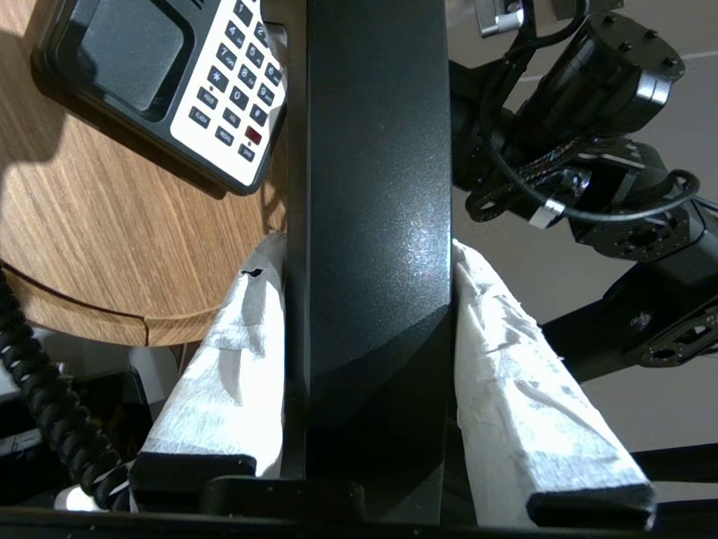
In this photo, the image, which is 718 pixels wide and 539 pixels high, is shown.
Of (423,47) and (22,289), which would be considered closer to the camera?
(423,47)

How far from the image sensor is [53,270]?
0.806 ft

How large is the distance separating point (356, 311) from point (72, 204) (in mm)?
228

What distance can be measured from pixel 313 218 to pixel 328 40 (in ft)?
0.111

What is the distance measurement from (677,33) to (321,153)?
97.2 centimetres

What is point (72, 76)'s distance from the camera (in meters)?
0.218

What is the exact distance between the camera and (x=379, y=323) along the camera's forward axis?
9.4 cm

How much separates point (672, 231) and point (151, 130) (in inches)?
13.93

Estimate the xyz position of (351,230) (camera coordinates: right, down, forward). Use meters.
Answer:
(-0.002, -0.007, 0.093)

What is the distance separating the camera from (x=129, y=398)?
2.231 feet

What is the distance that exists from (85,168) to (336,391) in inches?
9.27

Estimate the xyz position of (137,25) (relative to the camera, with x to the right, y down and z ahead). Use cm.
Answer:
(-11.3, -12.5, 24.1)

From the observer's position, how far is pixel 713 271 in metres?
0.386

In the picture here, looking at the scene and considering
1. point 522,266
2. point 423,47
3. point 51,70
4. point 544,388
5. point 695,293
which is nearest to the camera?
point 544,388

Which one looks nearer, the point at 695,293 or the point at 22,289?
the point at 22,289

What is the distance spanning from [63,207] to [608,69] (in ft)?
1.026

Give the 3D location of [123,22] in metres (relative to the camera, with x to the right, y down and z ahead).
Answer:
(-0.118, -0.123, 0.235)

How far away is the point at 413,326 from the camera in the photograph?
0.312 feet

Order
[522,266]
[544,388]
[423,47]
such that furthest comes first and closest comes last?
1. [522,266]
2. [423,47]
3. [544,388]

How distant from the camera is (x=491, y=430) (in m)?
0.073

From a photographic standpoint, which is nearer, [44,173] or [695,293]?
[44,173]

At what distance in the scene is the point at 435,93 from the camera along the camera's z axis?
0.098 metres

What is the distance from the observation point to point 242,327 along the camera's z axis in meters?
0.080
